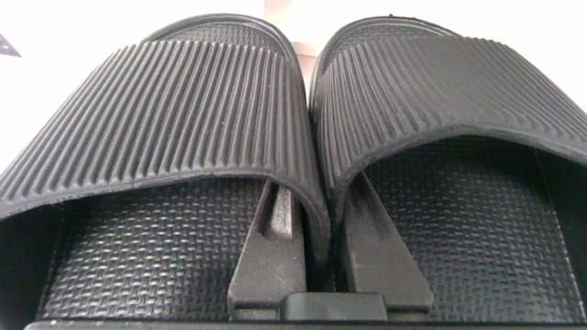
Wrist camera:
### Could you estimate how far the surface at (459, 188) is from the camera? Roughly is fine.
13 cm

